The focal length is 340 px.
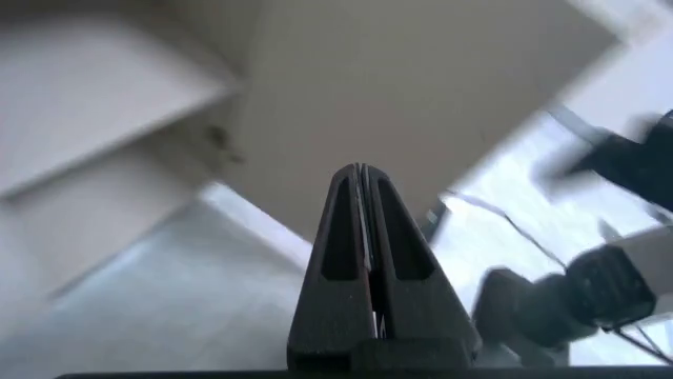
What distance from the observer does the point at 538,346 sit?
0.426 m

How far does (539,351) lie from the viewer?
0.426m

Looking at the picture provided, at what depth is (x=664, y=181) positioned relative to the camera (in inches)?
8.86

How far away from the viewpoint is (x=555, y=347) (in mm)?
421

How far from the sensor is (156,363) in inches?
25.73
